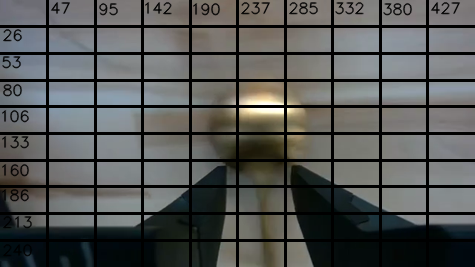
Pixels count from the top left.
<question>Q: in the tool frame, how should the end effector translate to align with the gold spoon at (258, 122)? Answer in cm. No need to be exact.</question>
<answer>left: 0 cm, up: 3 cm</answer>
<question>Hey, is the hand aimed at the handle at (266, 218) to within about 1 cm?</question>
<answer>no</answer>
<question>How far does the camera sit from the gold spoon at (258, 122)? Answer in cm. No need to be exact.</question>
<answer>about 10 cm</answer>
